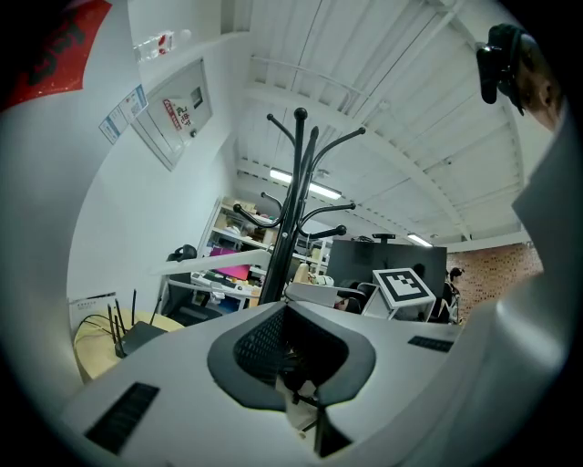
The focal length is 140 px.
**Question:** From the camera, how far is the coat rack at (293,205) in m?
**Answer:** Estimated at 0.31 metres.

